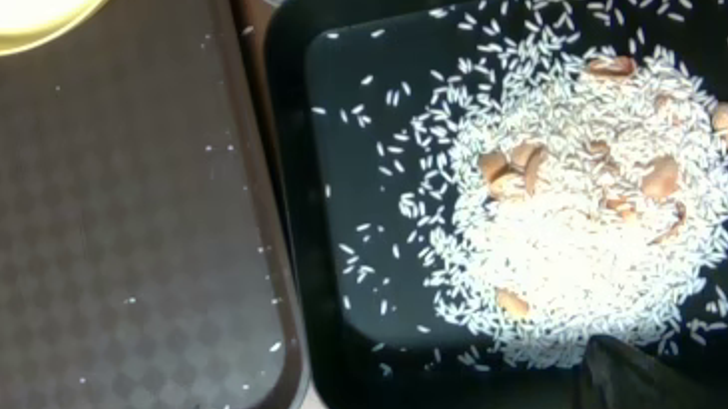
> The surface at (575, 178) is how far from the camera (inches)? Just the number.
11.6
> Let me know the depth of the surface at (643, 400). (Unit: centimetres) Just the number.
8.4
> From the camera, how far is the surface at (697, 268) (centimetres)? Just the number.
29.5
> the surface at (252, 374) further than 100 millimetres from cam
Yes.
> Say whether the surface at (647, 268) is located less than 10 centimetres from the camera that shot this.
No.
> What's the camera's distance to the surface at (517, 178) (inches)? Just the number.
11.6
